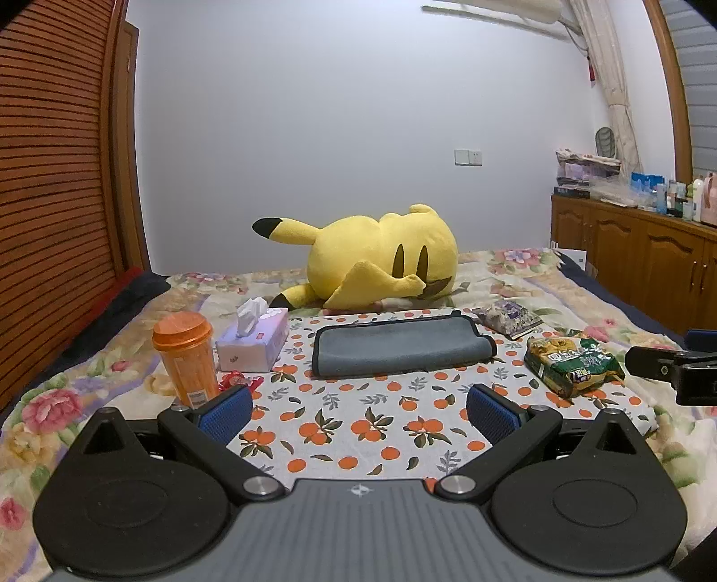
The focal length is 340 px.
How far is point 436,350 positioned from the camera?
521 mm

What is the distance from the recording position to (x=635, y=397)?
0.361 meters

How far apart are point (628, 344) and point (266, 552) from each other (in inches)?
30.71

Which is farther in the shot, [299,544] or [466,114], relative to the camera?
[466,114]

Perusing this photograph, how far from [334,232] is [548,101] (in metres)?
1.863

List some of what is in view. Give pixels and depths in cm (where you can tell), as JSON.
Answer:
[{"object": "tissue box", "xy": [253, 340], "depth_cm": 50.6}, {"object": "purple packet", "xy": [509, 318], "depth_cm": 61.1}, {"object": "red wrapper", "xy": [238, 381]}, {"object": "yellow plush toy", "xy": [381, 260]}, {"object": "grey towel", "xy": [399, 347], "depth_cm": 55.4}, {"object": "orange cup", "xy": [186, 358], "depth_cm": 36.0}]

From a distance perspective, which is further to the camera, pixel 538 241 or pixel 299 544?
pixel 538 241

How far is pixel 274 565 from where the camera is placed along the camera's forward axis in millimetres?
38

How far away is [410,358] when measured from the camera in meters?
0.510

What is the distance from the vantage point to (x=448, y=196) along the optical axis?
1.788 meters

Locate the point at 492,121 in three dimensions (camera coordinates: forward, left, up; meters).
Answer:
(1.632, -0.771, 1.115)

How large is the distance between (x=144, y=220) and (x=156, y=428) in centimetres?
212.9

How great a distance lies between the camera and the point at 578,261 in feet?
5.172

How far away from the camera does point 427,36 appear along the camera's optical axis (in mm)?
1428

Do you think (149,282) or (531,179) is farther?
(531,179)

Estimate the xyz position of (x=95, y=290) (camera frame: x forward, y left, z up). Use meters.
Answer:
(0.699, 0.733, 0.054)

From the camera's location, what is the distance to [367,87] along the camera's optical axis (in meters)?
1.542

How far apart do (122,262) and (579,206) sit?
2139 mm
